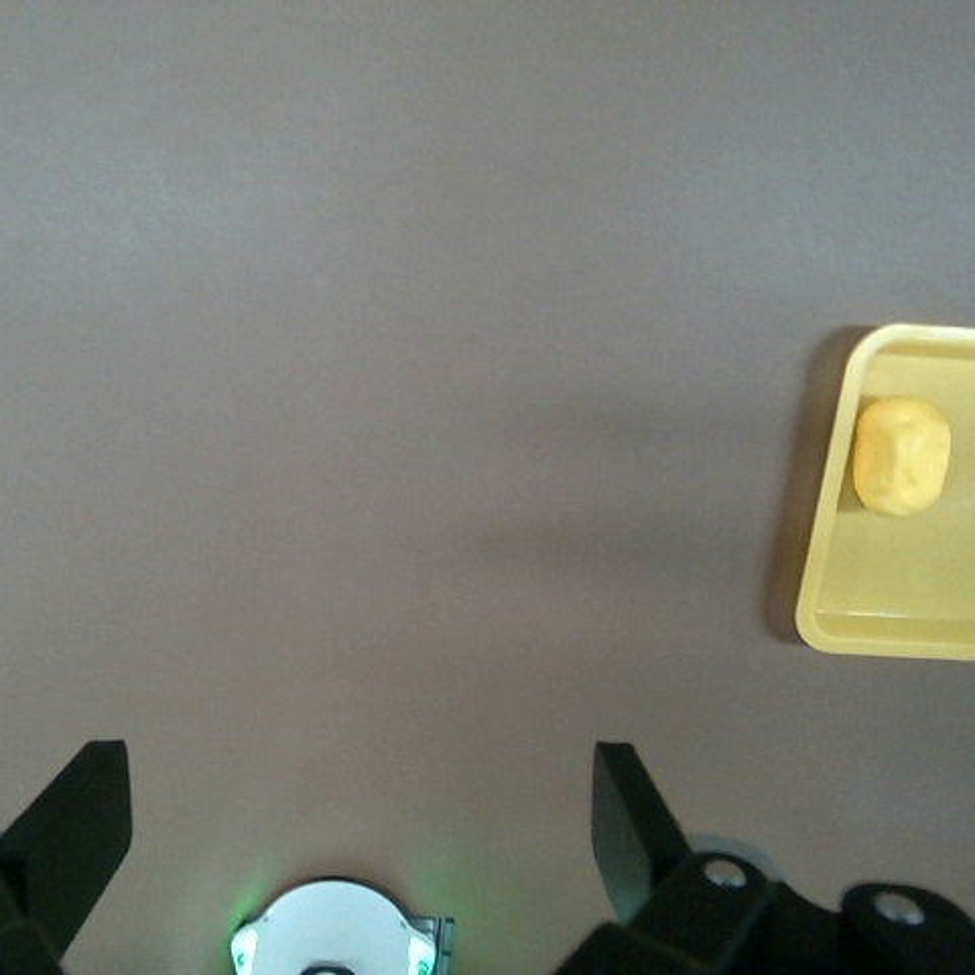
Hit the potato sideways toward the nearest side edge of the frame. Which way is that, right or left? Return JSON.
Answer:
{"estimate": "right"}
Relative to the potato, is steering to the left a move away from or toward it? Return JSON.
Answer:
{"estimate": "away from"}
